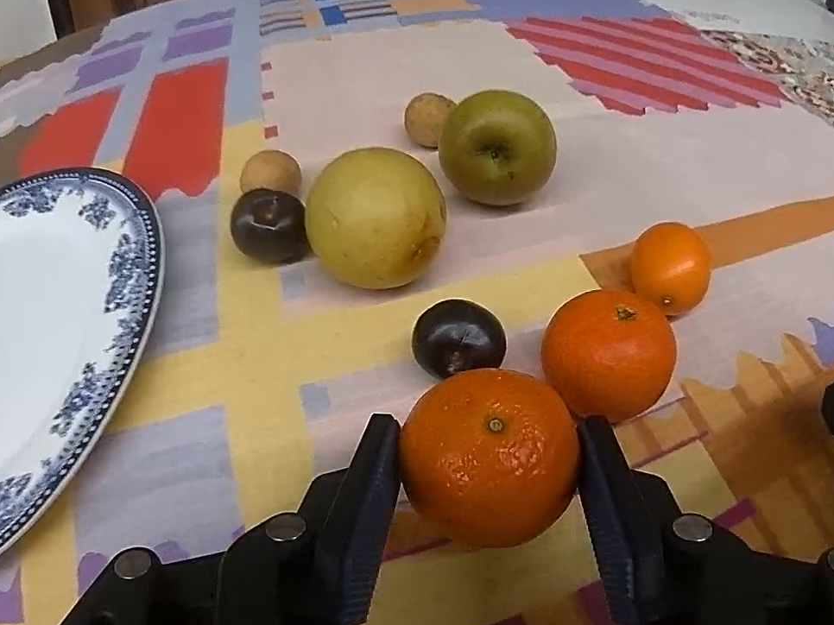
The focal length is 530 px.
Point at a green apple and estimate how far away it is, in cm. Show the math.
Position in the image: (495, 137)
Endpoints: (439, 148), (556, 148)
Span in the image = 556 - 439 = 117 px
True span ≈ 4.7 cm
Depth = focal length × true span / span in the image = 530 × 4.7 / 117 = 21.3 cm
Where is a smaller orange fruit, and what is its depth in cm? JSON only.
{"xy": [668, 266], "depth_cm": 17.6}
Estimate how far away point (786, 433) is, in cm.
15.9
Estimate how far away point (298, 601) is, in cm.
6.5
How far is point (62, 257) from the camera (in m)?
0.182
